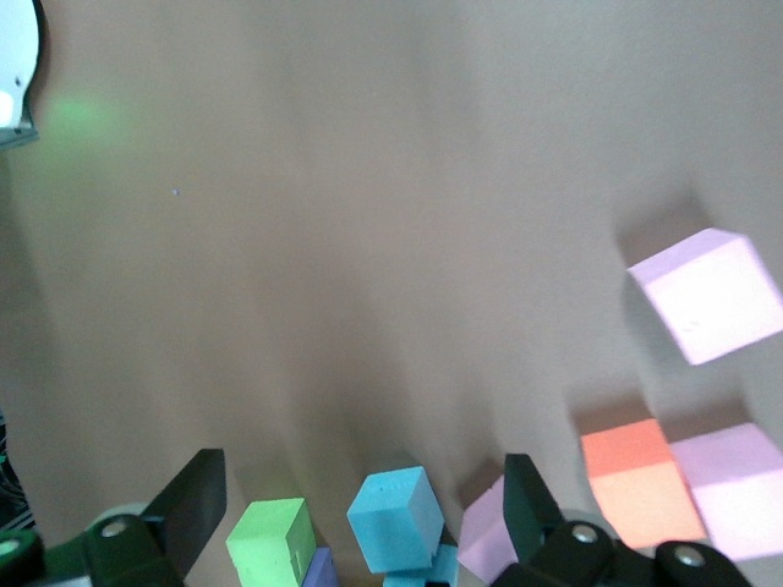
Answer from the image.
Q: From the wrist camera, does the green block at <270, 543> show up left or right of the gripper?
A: left
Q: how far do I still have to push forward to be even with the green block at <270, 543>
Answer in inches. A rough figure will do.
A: about 10 in
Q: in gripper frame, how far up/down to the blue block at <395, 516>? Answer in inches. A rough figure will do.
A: 6 in down
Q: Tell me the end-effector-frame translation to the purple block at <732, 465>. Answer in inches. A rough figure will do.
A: 10 in right / 3 in down / 6 in forward
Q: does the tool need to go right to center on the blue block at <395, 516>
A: yes
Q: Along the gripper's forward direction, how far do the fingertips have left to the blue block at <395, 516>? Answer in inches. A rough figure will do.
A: about 9 in
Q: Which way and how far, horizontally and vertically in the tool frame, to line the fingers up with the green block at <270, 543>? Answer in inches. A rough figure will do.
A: 4 in left / 7 in down
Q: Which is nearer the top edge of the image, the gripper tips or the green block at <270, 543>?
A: the gripper tips
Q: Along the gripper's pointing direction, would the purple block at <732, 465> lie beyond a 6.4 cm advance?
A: yes
